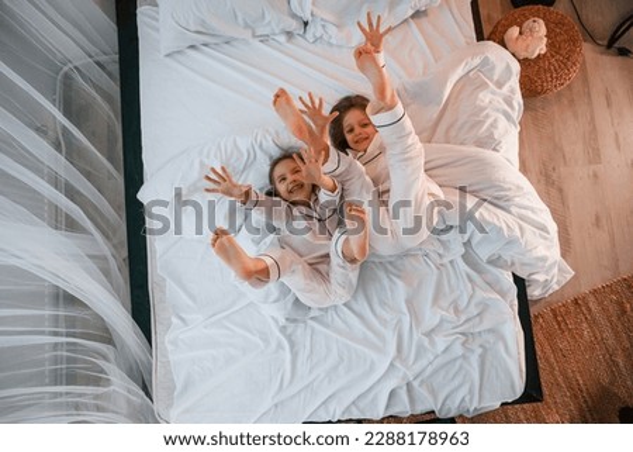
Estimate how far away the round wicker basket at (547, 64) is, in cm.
176.6
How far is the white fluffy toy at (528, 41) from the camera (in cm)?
172.6
